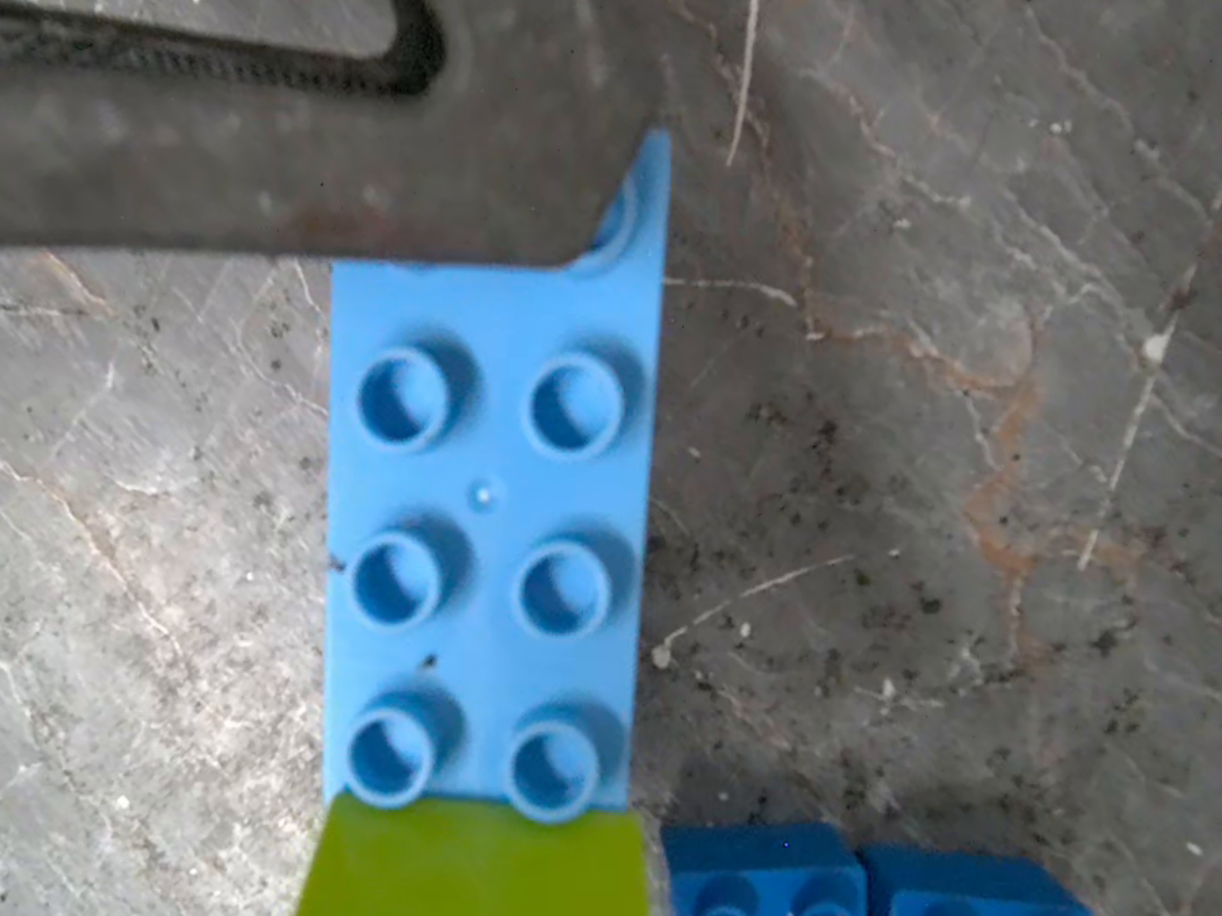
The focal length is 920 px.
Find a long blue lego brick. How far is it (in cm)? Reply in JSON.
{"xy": [490, 368], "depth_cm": 8.6}
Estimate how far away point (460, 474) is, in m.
0.088
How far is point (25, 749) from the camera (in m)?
0.181
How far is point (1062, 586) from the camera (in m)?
0.159
